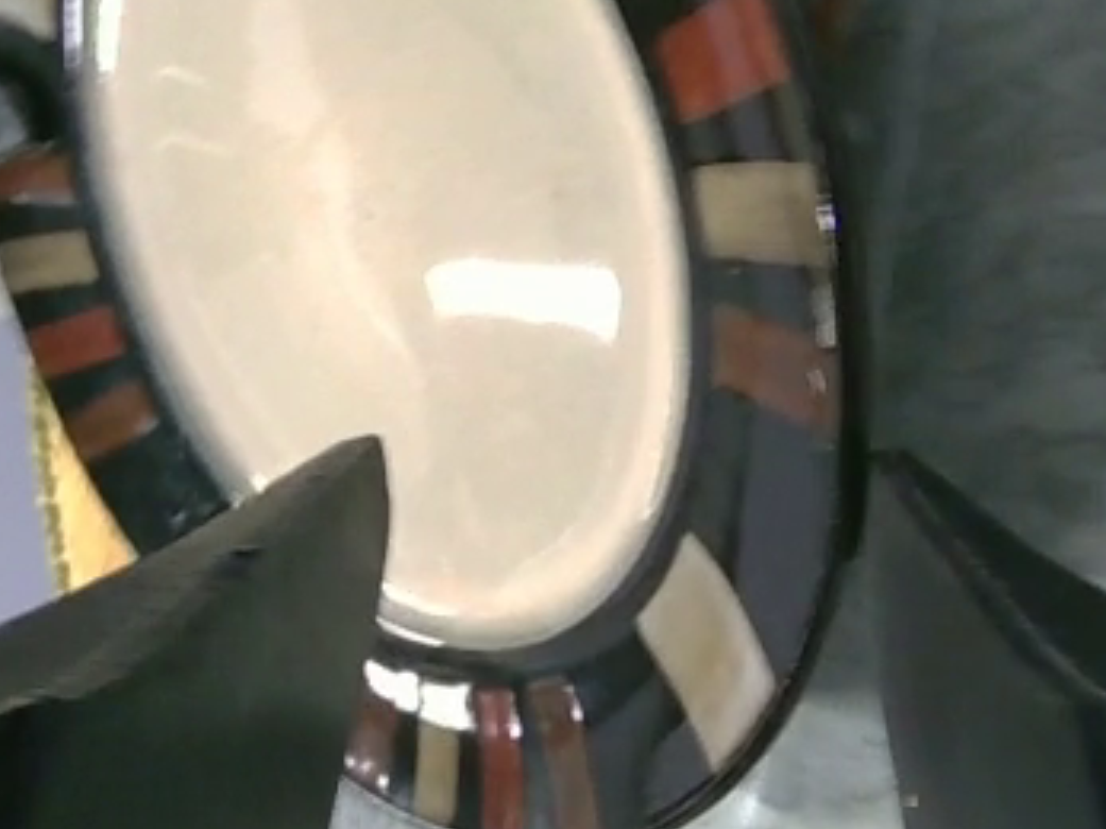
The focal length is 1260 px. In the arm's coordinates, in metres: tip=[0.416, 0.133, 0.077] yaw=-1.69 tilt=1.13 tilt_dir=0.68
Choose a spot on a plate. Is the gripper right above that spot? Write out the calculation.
Plate: at (568, 722)
Where the gripper would land: (755, 442)
Error right in the picture ≈ -0.057 m
Error up in the picture ≈ -0.067 m
Picture right, in the arm's axes = (cos(yaw), sin(yaw)) = (cos(-1.69), sin(-1.69)) = (-0.119, -0.993)
Picture up, in the arm's axes = (-sin(yaw), cos(yaw)) = (0.993, -0.119)
Move = error right * picture right + error up * picture up = -0.057 * (-0.119, -0.993) + (-0.067) * (0.993, -0.119) = (-0.060, 0.065) m
Goal = tip + move = (0.416, 0.133) + (-0.060, 0.065) = (0.356, 0.198) m
Distance to move = sqrt((-0.060)^2 + 0.065^2) = 0.088 m
Lined up (within 0.02 m)? 0.088 >= 0.02, so no
